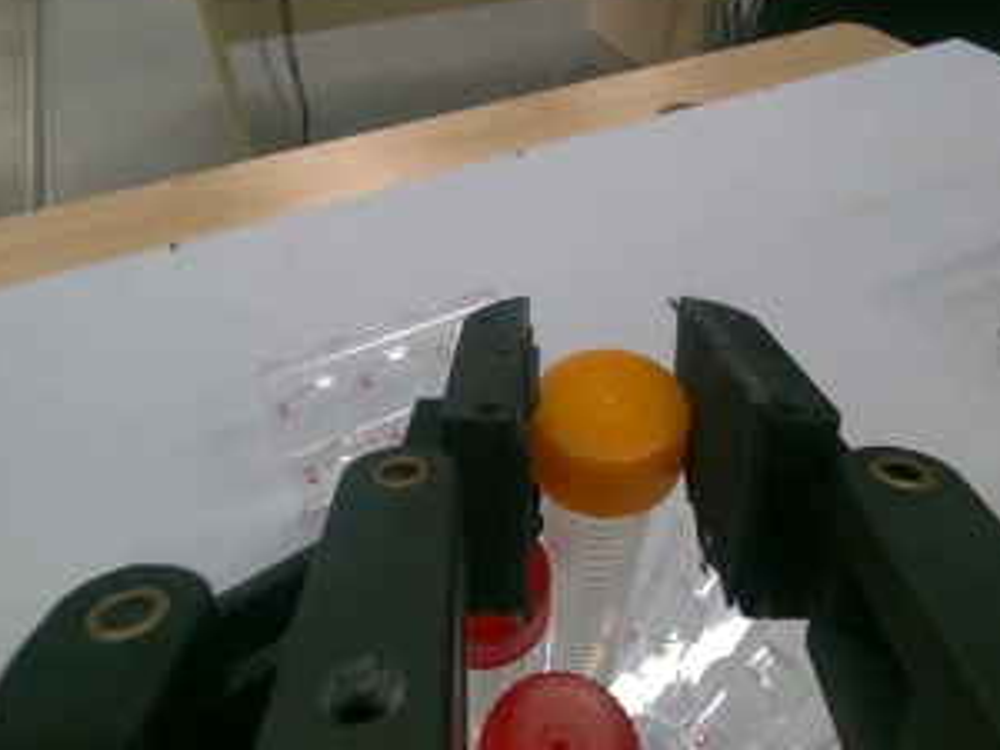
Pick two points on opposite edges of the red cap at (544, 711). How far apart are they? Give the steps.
Actual size ≈ 1.5 cm
Endpoints: (491, 711), (625, 711)
Size in the image = 625 - 491 = 134 px
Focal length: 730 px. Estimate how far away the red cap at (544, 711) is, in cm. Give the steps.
Depth = focal length · actual size / size in the image = 730 · 1.5 / 134 = 8.2 cm
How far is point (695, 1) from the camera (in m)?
1.690
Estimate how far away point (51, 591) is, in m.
0.236
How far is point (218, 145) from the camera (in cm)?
176.5
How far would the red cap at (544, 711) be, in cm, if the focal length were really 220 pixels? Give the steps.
Depth = focal length · actual size / size in the image = 220 · 1.5 / 134 = 2.5 cm
